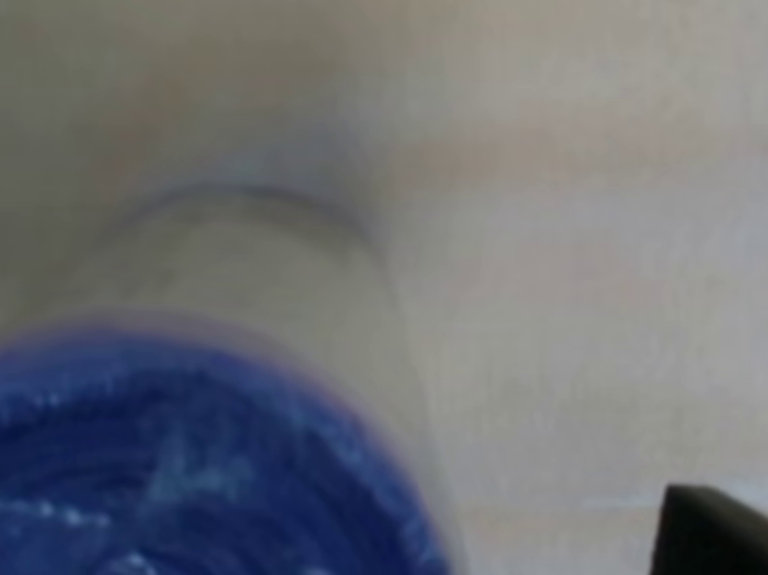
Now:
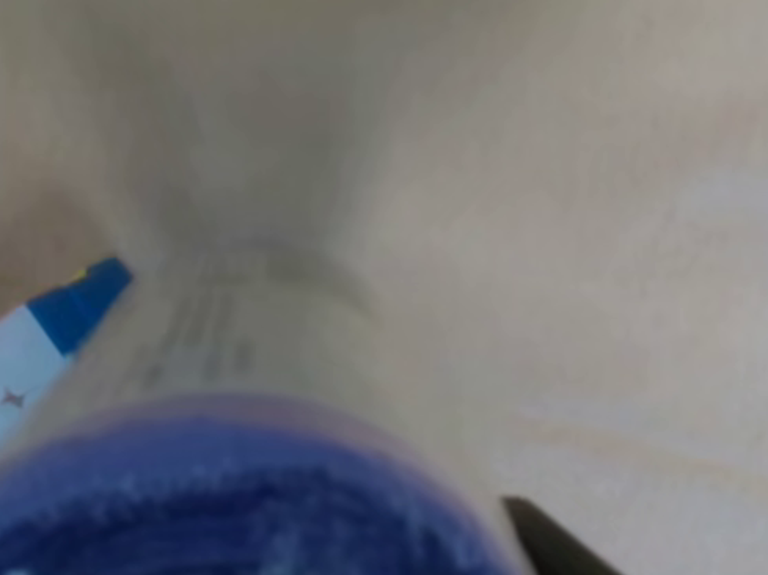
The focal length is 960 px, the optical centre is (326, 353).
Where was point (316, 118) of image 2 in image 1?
out of view
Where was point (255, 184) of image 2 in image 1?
out of view
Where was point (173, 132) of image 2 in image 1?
out of view
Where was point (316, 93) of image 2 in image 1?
out of view
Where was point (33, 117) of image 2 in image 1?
out of view
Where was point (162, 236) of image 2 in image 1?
out of view
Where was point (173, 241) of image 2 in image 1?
out of view
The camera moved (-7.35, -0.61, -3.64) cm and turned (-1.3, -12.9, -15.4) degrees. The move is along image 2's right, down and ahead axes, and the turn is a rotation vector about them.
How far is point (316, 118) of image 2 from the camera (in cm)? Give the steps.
Same point in image 1: out of view, so can't triangulate
Depth: about 27.5 cm
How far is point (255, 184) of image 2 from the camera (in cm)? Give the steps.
Same point in image 1: out of view, so can't triangulate
Depth: about 28.6 cm
